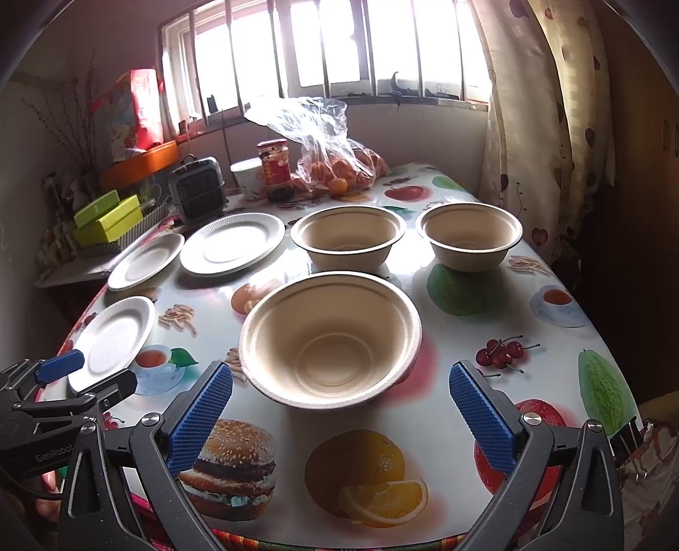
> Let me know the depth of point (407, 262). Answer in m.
About 0.315 meters.
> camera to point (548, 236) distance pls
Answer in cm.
44.4 centimeters or so.
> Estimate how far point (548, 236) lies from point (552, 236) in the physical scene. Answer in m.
My estimate is 0.012 meters.
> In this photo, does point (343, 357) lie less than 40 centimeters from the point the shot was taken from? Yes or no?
Yes
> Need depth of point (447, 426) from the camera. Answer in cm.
Somewhere near 15.5 centimeters.
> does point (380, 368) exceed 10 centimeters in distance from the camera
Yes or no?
Yes
